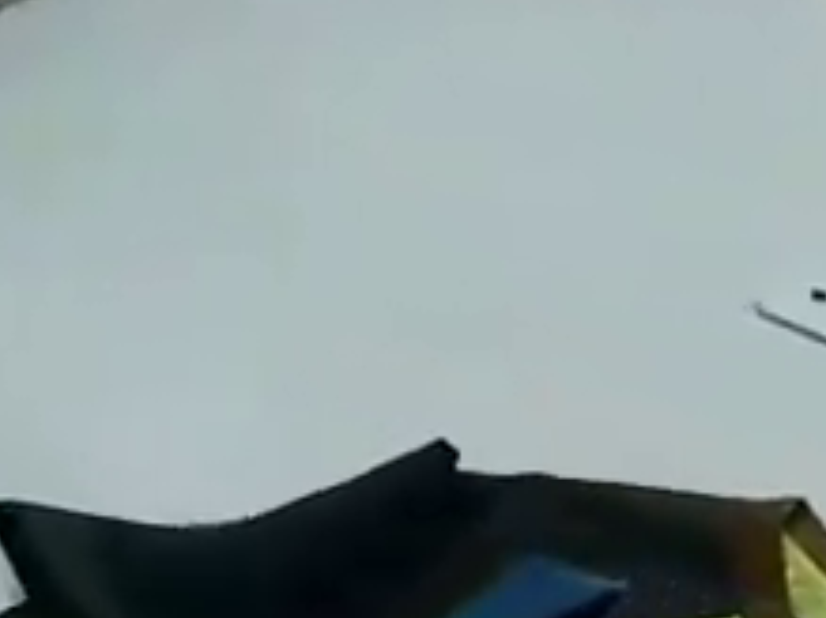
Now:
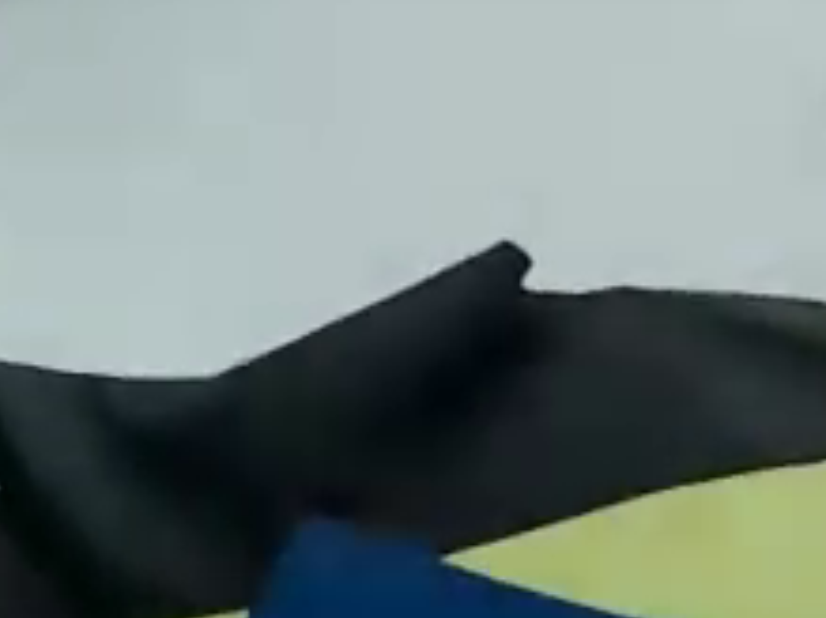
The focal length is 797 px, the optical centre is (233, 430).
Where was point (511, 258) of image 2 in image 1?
[443, 453]
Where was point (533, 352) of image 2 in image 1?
[464, 526]
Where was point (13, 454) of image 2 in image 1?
[46, 581]
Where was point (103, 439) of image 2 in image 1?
[124, 578]
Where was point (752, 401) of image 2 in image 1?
[628, 575]
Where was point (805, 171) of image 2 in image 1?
[715, 358]
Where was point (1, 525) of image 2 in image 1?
out of view
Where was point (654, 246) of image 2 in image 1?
[572, 429]
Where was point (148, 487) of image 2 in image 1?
out of view
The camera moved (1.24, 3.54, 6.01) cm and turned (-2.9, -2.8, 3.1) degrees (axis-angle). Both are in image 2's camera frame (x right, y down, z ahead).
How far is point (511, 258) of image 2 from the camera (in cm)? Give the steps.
In image 1: (443, 453)
Lens distortion: too large to triangulate
Depth ≈ 20.3 cm
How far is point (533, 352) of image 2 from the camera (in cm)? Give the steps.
In image 1: (464, 526)
Lens distortion: too large to triangulate
Depth ≈ 20.2 cm
